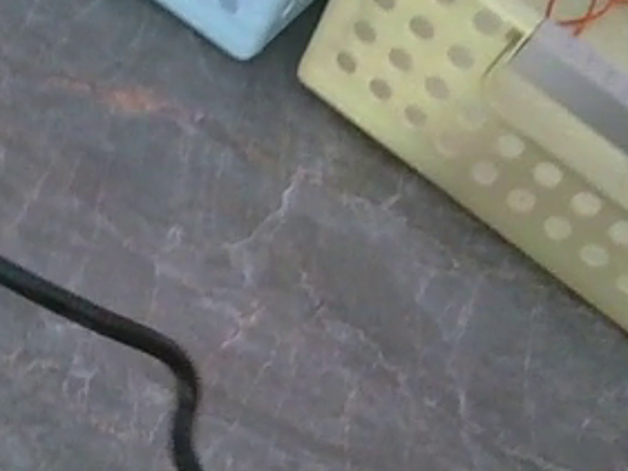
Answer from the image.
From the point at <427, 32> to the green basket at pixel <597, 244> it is 3.5 inches.
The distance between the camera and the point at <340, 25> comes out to 11.1 inches.
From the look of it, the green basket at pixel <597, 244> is 11.3 inches from the camera.
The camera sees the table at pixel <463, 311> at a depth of 11.4 inches.
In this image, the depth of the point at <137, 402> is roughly 9.2 inches.
